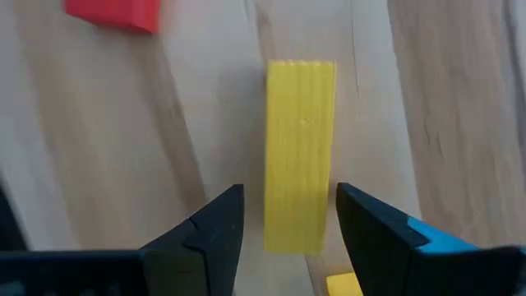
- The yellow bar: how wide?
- It's about 2.3 cm across.
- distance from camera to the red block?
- The depth is 9.4 cm.
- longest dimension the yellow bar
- I'd put the yellow bar at 7.0 cm.
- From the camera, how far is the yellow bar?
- 9.4 cm, roughly.
